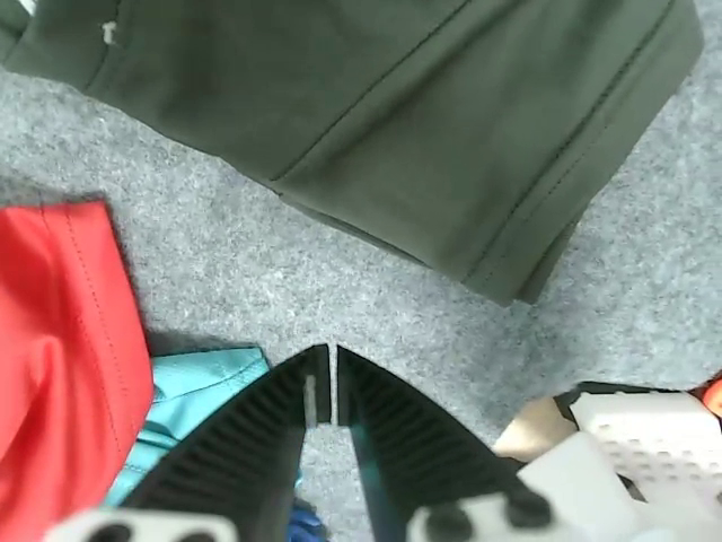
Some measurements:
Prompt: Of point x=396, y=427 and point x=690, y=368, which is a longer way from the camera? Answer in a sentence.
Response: Seen from the camera, of point x=396, y=427 and point x=690, y=368 the further one is point x=690, y=368.

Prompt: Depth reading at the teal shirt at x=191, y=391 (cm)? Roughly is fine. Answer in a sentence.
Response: Judging by eye, the teal shirt at x=191, y=391 is 19 centimeters from the camera.

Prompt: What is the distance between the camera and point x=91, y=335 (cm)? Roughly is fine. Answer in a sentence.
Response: From the lens, point x=91, y=335 is about 17 centimeters away.

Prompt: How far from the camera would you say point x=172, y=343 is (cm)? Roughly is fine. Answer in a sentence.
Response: The camera sees point x=172, y=343 at a depth of 20 centimeters.

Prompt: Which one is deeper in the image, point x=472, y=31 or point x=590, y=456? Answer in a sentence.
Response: Between point x=590, y=456 and point x=472, y=31, the greater distance from the camera belongs to point x=590, y=456.

